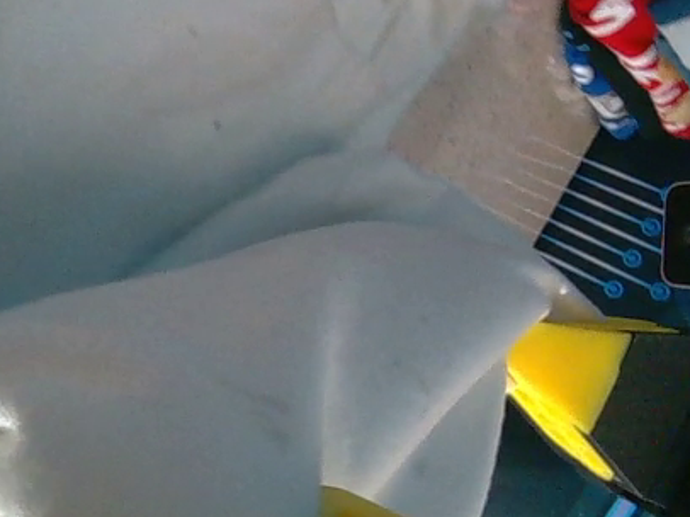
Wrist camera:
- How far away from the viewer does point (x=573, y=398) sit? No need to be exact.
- 220 mm
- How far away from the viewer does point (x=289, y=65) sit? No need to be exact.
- 239 mm
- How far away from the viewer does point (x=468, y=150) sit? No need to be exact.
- 436 mm
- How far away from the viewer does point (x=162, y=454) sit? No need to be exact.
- 78 mm
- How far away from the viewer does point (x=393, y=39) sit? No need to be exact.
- 291 mm
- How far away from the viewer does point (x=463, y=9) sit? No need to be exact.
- 331 mm
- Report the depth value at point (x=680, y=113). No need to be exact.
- 542 mm
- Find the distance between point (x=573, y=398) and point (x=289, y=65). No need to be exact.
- 149 mm
